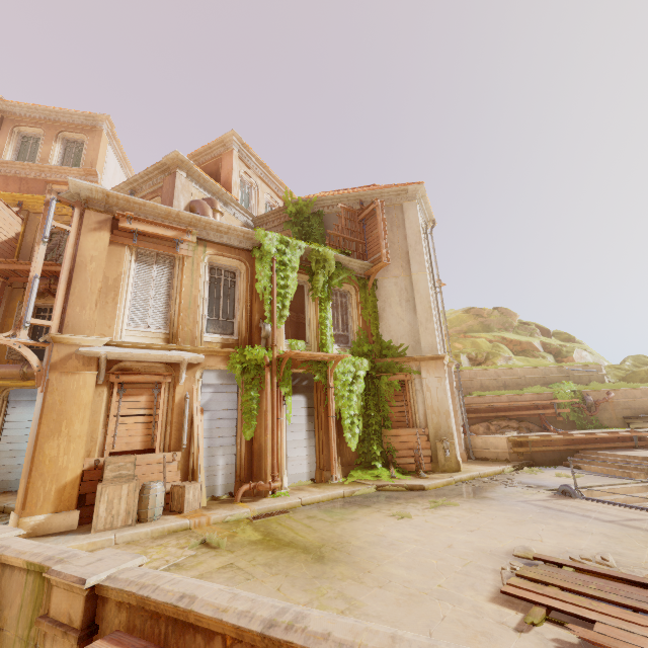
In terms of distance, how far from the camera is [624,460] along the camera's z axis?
11719mm

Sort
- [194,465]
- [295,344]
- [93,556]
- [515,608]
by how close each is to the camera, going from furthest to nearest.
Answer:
[295,344] → [194,465] → [515,608] → [93,556]

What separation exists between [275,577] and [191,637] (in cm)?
343

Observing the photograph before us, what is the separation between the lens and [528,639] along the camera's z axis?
11.4ft

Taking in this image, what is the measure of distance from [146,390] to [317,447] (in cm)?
608

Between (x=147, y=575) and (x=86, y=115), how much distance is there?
25.6m

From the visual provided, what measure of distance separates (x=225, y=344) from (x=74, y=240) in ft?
17.0

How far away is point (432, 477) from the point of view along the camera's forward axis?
37.8ft

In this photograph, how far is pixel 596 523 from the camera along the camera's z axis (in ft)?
22.1

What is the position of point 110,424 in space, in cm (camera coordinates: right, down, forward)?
(-568, 269, 864)

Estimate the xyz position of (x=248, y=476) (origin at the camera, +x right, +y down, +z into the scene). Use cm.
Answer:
(-237, 479, 1019)

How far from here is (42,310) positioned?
1498cm

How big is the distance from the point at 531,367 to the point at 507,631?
18.4 metres

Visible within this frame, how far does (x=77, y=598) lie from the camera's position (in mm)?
2668

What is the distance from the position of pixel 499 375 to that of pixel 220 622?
19.9 m

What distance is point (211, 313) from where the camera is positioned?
11391 millimetres

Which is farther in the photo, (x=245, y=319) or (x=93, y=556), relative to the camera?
(x=245, y=319)

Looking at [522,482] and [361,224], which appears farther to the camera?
[361,224]

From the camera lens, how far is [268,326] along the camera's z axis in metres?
11.2

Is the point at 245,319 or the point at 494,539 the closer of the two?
the point at 494,539

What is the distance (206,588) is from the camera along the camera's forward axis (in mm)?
2426

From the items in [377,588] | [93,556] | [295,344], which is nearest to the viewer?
[93,556]

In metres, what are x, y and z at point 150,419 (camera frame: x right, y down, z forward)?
(-4.99, 2.75, 9.31)
